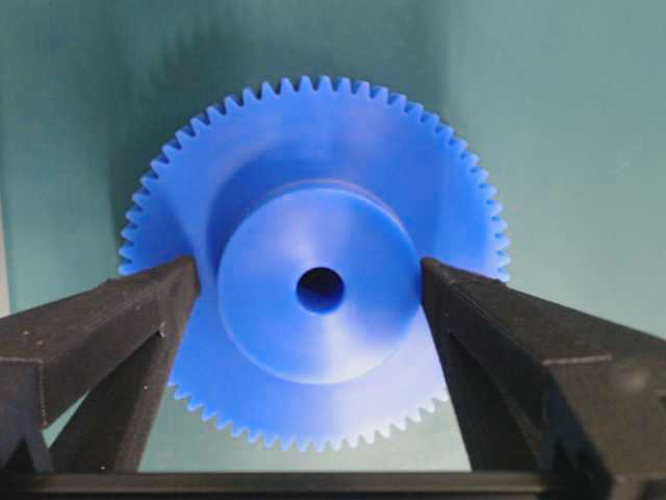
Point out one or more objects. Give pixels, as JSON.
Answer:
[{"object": "small gear", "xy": [312, 271]}]

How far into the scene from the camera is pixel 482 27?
0.15 meters

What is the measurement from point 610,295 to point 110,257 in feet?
0.40

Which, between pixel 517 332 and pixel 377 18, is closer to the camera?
pixel 517 332

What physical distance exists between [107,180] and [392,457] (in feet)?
0.33

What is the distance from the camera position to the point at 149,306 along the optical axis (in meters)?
0.13

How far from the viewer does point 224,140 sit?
143 mm

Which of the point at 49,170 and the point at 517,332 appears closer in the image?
the point at 517,332

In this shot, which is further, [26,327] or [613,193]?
[613,193]

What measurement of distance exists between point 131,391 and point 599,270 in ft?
0.38

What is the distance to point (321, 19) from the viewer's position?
15.0 centimetres

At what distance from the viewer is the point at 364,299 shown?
147mm

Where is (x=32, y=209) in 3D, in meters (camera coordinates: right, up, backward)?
(-0.066, 0.008, -0.151)

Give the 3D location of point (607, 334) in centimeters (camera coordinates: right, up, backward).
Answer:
(4.6, -1.4, -10.6)

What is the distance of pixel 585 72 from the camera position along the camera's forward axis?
0.16 metres

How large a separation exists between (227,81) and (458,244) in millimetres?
65

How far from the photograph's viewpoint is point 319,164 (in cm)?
14.6

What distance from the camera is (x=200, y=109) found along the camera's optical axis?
0.15 meters
